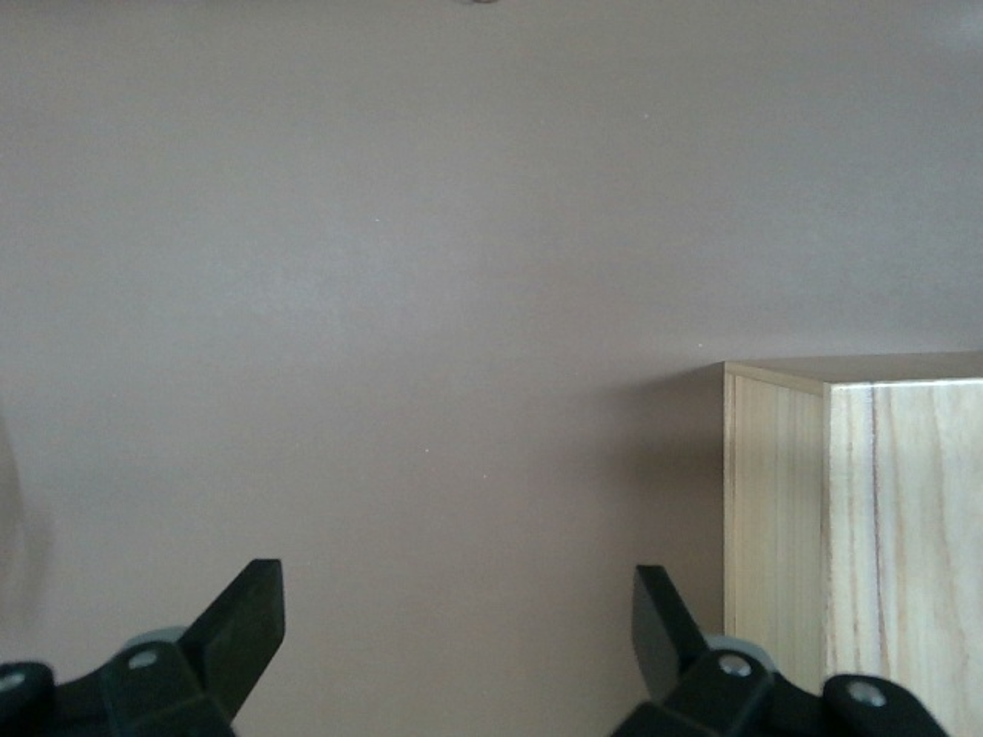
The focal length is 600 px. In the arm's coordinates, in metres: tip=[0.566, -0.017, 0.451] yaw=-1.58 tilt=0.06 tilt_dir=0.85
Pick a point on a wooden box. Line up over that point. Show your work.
Wooden box: at (854, 459)
Spot straight below the gripper: (507, 413)
Offset right in the picture ~ 0.243 m
Offset up in the picture ~ -0.011 m
Picture right, in the arm's axes = (cos(yaw), sin(yaw)) = (cos(-1.58), sin(-1.58)) = (-0.009, -1.000)
Picture up, in the arm's axes = (-sin(yaw), cos(yaw)) = (1.000, -0.009)
Move = offset right * picture right + offset up * picture up = 0.243 * (-0.009, -1.000) + (-0.011) * (1.000, -0.009) = (-0.013, -0.243) m
Goal = tip + move = (0.566, -0.017) + (-0.013, -0.243) = (0.553, -0.260) m
Length of the move = sqrt((-0.013)**2 + (-0.243)**2) = 0.243 m
Lined up already (within 0.02 m)? 0.243 >= 0.02, so no
